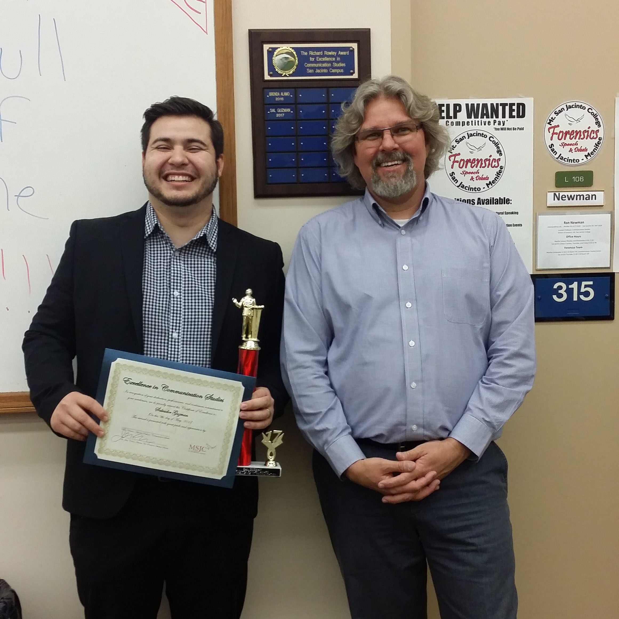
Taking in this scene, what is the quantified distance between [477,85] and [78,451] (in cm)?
154

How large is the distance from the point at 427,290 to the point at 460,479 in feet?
1.49

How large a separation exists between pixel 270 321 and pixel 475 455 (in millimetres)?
596

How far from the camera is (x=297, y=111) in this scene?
136 cm

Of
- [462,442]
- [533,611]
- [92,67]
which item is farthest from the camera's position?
[533,611]

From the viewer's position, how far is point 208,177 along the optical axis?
1.18 m

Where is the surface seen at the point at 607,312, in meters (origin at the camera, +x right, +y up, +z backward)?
(0.97, -0.01, -1.57)

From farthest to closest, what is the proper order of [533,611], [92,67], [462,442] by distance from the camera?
[533,611] → [92,67] → [462,442]

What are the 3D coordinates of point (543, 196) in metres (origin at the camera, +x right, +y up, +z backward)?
(0.75, 0.36, -1.53)

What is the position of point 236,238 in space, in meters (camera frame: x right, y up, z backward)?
(-0.19, 0.18, -1.23)

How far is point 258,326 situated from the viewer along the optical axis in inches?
43.9

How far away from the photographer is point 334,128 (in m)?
1.36

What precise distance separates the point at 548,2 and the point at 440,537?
1.60m

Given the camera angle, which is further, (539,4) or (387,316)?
(539,4)

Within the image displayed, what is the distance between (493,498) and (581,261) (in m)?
0.84

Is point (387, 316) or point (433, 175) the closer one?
point (387, 316)

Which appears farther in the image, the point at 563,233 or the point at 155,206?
the point at 563,233

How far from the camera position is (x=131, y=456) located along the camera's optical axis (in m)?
1.04

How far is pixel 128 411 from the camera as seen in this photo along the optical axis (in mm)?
1026

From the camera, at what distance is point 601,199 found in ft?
5.03

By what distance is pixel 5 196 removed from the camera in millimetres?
1327

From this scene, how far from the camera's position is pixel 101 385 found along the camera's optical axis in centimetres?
101

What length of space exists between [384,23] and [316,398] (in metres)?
1.07
